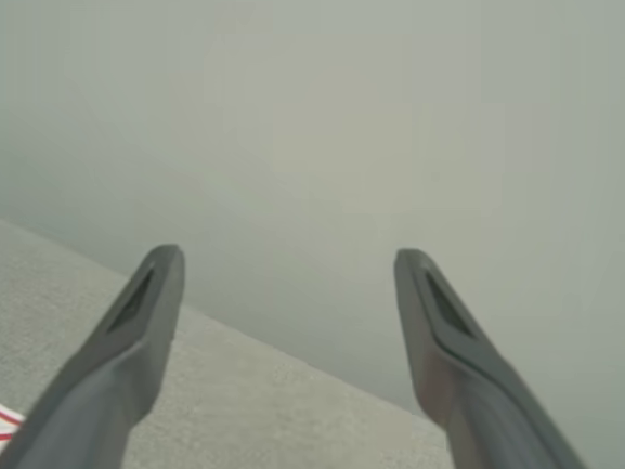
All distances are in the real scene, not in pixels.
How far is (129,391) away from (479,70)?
48.5cm

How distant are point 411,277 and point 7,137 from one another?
77.6 centimetres

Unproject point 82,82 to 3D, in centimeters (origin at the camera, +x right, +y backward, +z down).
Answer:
(-28.9, -63.9, -19.1)

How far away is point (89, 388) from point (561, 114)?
0.502 meters

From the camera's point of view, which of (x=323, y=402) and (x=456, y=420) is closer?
(x=456, y=420)

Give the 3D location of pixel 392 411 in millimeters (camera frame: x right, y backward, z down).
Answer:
(65, -447, 145)

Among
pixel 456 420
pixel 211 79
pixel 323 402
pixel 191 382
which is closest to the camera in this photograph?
pixel 456 420

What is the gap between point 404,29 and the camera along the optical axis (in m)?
0.501

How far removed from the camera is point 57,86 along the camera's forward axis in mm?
654

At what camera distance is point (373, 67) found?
1.713ft

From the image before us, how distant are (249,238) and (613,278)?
1.249 feet

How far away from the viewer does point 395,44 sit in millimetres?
508

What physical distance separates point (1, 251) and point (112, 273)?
0.097m

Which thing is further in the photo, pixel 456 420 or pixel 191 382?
pixel 191 382

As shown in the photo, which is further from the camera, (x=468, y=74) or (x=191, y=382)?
(x=468, y=74)

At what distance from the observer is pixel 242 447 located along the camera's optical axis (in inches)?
13.56

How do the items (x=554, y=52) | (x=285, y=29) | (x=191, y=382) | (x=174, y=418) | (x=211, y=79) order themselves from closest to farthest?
(x=174, y=418)
(x=191, y=382)
(x=554, y=52)
(x=285, y=29)
(x=211, y=79)

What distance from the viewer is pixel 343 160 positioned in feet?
1.855

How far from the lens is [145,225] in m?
0.685

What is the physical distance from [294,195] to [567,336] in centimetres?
31.6

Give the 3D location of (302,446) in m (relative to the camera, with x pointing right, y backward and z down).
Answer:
(-0.007, -0.367, 0.145)

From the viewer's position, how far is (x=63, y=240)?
742 mm

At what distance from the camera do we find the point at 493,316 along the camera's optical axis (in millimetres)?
575
